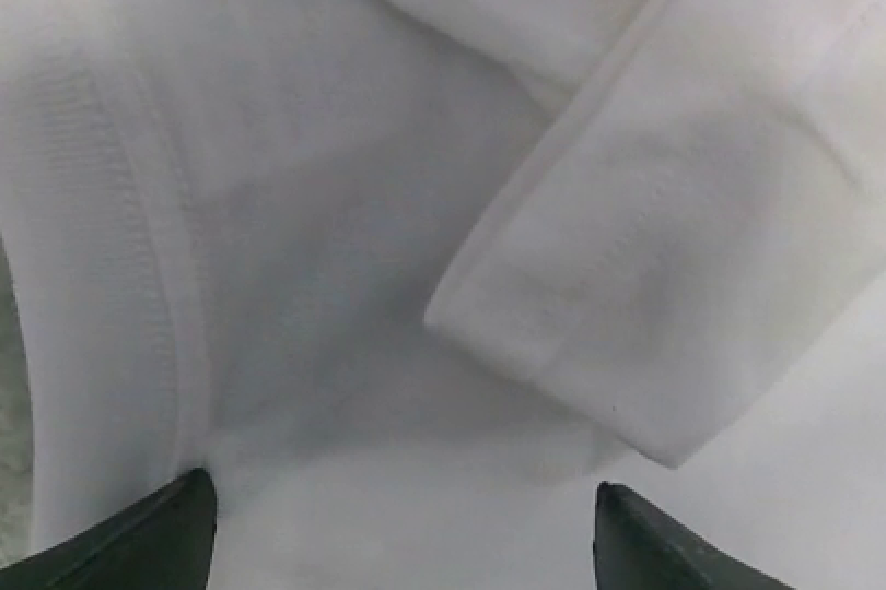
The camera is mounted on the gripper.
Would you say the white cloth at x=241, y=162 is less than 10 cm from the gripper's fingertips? Yep
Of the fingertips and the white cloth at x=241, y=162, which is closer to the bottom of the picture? The fingertips
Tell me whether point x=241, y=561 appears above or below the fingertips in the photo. Below
